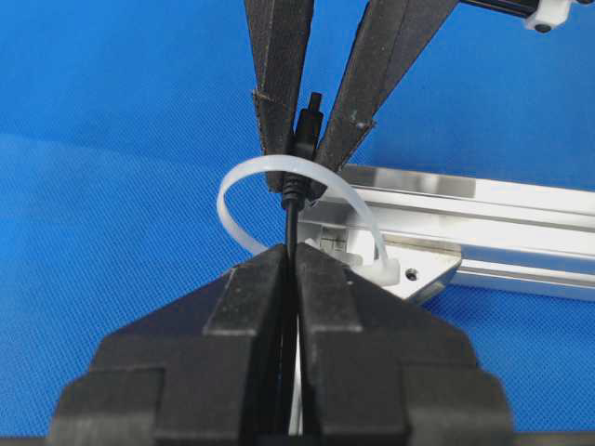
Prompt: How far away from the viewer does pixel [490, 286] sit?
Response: about 0.211 m

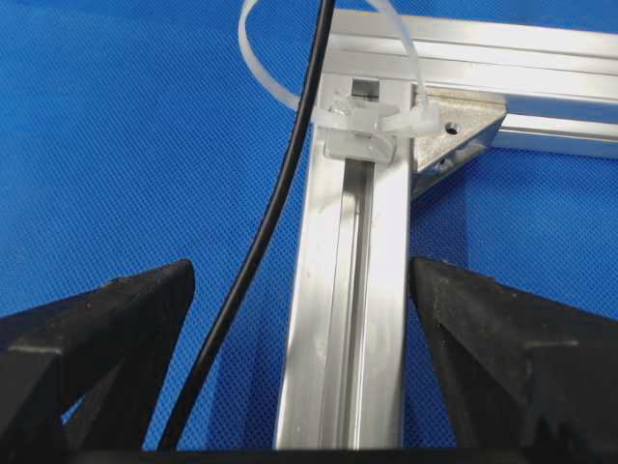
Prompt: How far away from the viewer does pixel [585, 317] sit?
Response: about 0.103 m

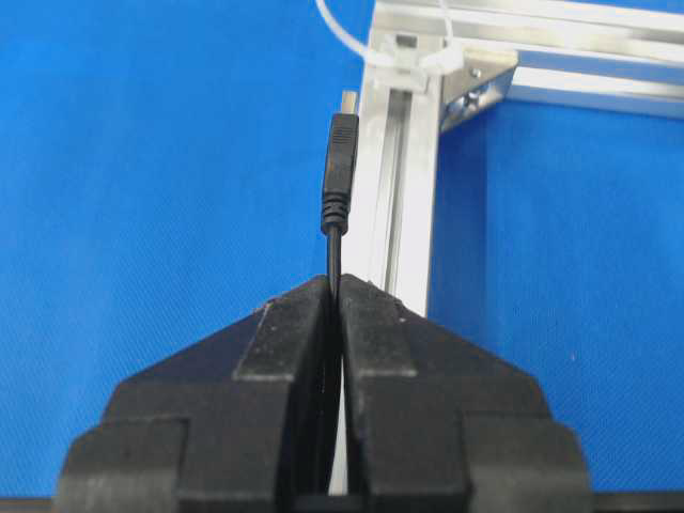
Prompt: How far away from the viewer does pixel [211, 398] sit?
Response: about 0.088 m

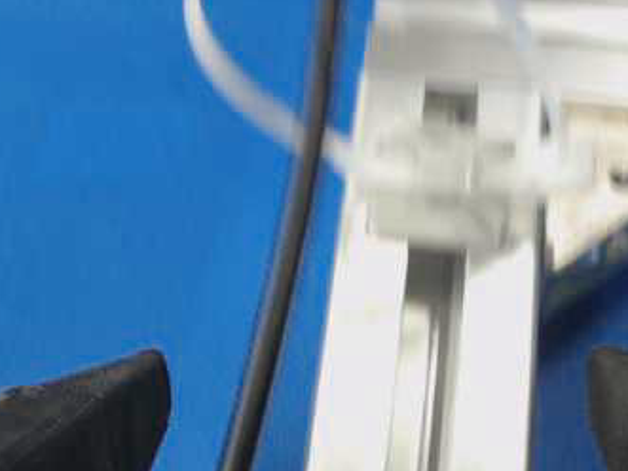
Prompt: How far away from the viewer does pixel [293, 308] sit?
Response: about 0.199 m

